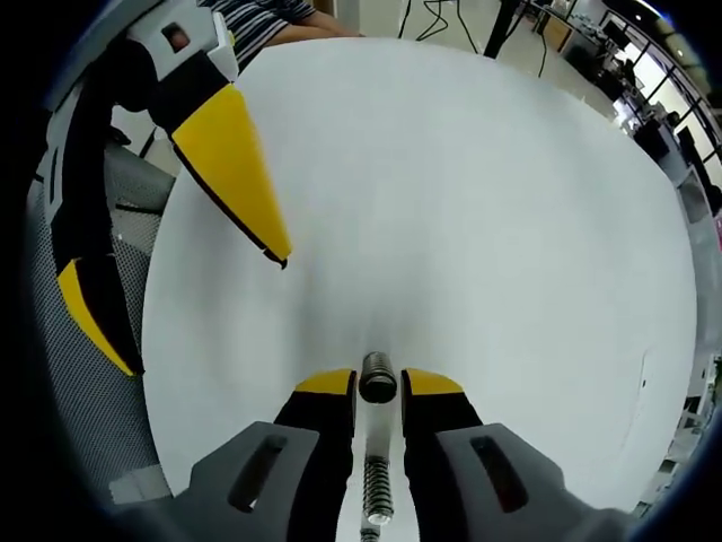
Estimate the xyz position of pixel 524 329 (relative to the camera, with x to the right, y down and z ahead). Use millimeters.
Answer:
(111, 44, 144)

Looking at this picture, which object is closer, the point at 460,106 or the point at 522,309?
the point at 522,309

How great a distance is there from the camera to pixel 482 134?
18.5 cm

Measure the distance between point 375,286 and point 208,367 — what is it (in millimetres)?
138

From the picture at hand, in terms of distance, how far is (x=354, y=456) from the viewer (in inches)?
4.81

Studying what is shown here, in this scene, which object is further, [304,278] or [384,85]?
[384,85]

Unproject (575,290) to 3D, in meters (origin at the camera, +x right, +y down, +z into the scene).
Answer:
(0.179, 0.019, 0.150)

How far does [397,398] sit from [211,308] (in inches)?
5.65

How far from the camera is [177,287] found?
149 millimetres

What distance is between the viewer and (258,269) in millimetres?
153

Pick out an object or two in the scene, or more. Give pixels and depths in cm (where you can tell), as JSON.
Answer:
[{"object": "metal pin", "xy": [378, 378], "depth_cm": 9.9}, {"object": "spring", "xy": [378, 487]}]

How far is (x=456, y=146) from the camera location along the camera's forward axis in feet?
0.590

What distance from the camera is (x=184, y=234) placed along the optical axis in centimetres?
16.0

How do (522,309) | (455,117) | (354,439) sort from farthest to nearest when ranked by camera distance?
(455,117)
(522,309)
(354,439)

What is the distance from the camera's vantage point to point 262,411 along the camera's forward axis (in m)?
0.129

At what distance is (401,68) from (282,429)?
33.3cm

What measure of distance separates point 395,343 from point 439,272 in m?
0.054

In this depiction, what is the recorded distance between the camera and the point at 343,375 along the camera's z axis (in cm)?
9.9
